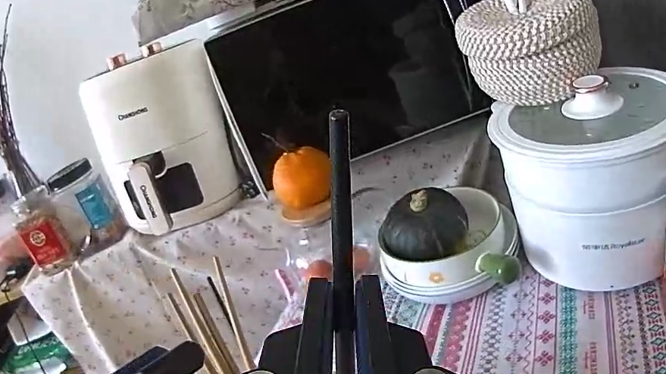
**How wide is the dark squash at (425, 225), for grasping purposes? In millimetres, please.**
100 millimetres or so.

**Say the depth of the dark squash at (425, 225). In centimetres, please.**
It's roughly 51.1 centimetres from the lens.

